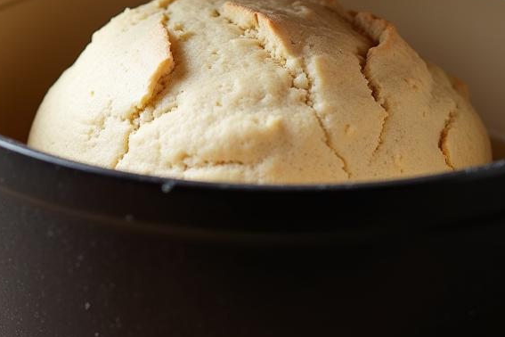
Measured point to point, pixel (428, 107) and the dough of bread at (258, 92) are 0.07 meters apart.
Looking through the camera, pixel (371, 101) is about 0.65 meters away.
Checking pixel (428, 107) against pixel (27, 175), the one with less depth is pixel (27, 175).
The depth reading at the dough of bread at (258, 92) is 0.64 meters.
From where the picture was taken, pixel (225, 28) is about 0.68 meters away.
